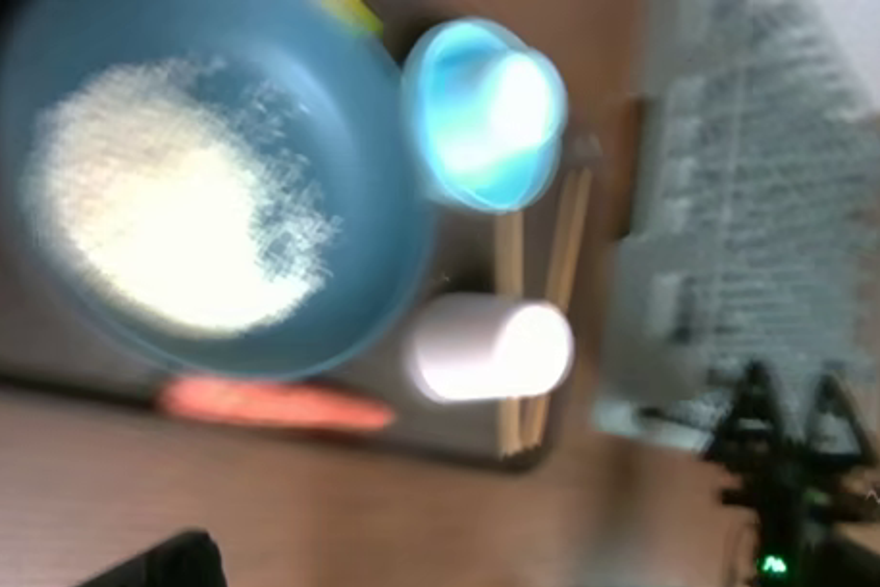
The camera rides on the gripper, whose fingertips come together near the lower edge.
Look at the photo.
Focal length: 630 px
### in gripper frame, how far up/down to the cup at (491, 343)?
down: 9.2 centimeters

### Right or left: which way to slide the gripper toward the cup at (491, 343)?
left

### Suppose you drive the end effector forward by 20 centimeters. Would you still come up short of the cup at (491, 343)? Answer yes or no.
yes

